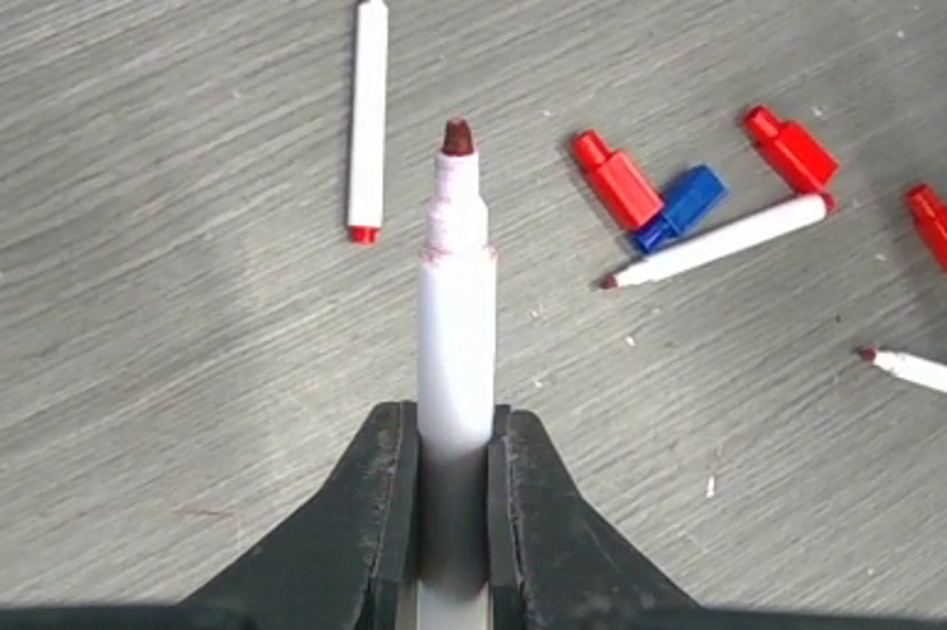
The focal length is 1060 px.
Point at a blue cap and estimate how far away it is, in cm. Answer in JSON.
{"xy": [693, 192], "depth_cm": 33.7}
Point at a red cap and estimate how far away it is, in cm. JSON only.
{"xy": [629, 194], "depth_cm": 33.1}
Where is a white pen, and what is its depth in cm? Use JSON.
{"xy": [369, 89], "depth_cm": 31.4}
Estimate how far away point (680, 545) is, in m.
0.35
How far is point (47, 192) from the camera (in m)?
0.30
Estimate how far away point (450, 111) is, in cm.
32.8
